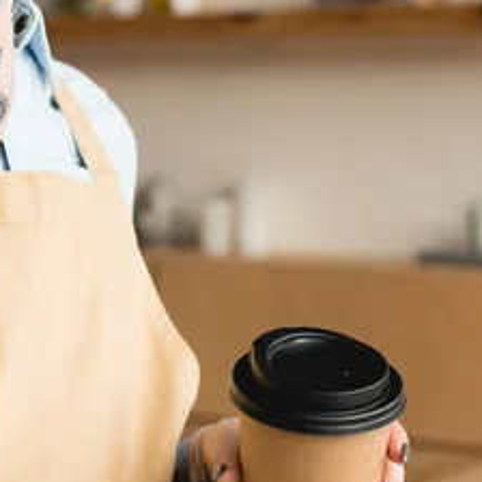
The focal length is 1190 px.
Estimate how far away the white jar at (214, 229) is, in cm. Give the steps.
Opposite edges: (217, 195), (217, 256)
True size ~ 16.0 cm
Size in the image = 256 - 195 = 61 px
Distance from the camera = focal length * true size / size in the image = 1190 * 16.0 / 61 = 312.1 cm
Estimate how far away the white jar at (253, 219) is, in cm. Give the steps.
Opposite edges: (251, 181), (252, 257)
True size ~ 19.7 cm
Size in the image = sqrt((252 - 251)**2 + (257 - 181)**2) = 76 px
Distance from the camera = focal length * true size / size in the image = 1190 * 19.7 / 76 = 308.5 cm
